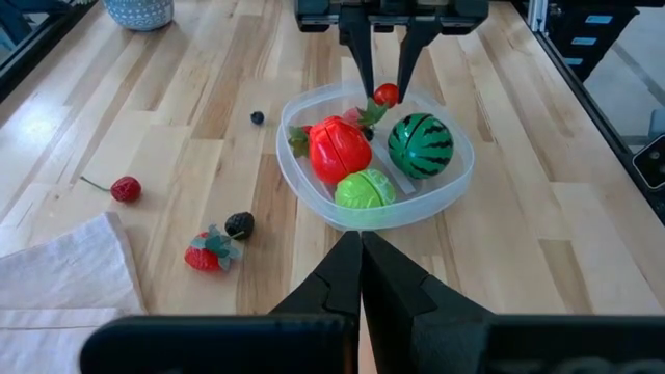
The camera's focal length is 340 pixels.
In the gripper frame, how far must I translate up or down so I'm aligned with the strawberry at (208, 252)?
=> 86 mm down.
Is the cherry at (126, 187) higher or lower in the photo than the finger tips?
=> Higher.
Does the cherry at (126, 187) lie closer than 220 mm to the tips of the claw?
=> No.
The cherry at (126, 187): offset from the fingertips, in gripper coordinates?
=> 207 mm left, 49 mm down and 198 mm forward.
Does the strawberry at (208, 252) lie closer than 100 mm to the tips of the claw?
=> No.
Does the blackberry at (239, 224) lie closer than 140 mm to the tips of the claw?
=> No.
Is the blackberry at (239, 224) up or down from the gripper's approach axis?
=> Down.
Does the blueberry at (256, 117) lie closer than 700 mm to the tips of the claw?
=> Yes.
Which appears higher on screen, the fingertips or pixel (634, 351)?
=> The fingertips.
